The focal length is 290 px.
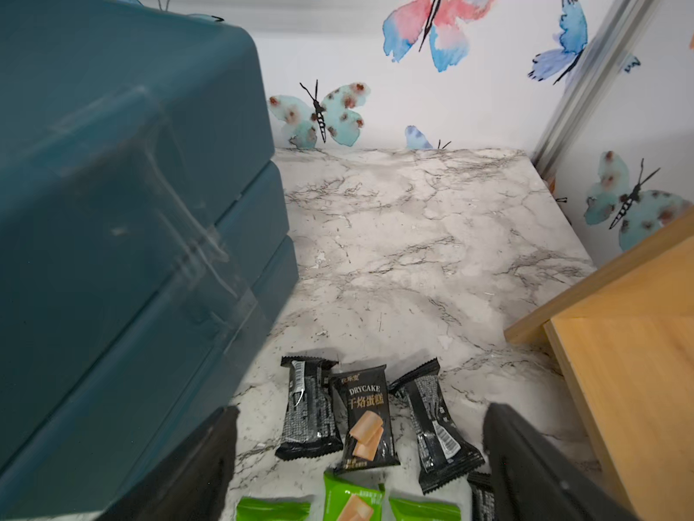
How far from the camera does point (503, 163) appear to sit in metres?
0.47

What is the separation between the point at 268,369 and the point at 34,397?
0.622ft

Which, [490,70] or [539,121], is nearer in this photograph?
[490,70]

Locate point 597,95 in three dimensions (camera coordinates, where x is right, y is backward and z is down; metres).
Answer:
(0.350, -0.394, -0.214)

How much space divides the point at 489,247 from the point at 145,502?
0.39 m

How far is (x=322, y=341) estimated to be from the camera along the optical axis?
0.971 feet

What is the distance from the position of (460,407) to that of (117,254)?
27.7cm

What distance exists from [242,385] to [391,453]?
14.3 cm

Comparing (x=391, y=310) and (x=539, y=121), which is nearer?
(x=391, y=310)

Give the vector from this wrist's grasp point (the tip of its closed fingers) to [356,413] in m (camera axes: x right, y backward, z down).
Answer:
(0.005, -0.142, 0.066)

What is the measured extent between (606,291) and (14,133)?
11.98 inches

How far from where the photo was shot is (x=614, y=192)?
38.5cm

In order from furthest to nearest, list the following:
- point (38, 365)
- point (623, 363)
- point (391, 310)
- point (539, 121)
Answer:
point (539, 121)
point (391, 310)
point (623, 363)
point (38, 365)

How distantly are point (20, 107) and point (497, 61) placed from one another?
0.48 metres

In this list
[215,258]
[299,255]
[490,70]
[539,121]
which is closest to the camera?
[215,258]

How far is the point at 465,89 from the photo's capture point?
1.378 ft

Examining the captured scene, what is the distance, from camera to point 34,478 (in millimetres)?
110

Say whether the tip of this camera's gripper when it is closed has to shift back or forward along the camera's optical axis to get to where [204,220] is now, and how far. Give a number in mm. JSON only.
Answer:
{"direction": "forward", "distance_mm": 58}

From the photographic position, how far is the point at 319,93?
42.5 centimetres

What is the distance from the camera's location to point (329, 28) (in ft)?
1.21

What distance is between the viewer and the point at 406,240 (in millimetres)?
372

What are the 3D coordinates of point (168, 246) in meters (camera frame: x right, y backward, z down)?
(-0.082, -0.136, -0.006)

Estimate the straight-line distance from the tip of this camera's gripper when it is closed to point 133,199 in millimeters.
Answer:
112

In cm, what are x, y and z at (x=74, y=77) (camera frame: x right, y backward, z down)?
(-11.1, -12.1, -6.9)

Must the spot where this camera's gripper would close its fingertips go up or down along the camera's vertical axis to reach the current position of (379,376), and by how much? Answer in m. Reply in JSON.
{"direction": "down", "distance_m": 0.045}

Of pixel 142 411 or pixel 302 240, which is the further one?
pixel 302 240

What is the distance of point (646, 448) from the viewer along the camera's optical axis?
18.1cm
